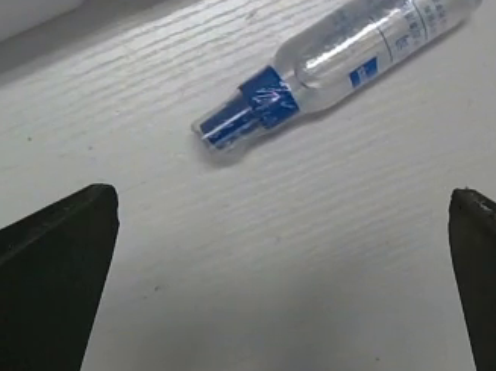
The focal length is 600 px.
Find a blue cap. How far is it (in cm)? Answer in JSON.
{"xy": [267, 97], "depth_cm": 23.8}
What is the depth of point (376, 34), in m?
0.24
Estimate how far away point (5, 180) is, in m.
0.25
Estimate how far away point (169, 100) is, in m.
0.26
